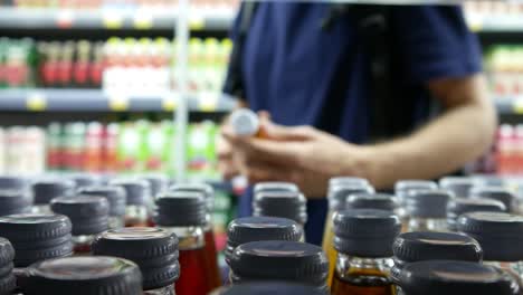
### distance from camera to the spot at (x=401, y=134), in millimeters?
1691

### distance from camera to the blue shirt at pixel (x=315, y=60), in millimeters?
1757

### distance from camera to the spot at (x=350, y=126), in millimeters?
1741

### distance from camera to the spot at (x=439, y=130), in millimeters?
1640

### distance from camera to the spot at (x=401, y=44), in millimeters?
1653

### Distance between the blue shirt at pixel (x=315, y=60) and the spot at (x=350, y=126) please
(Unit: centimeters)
13.7

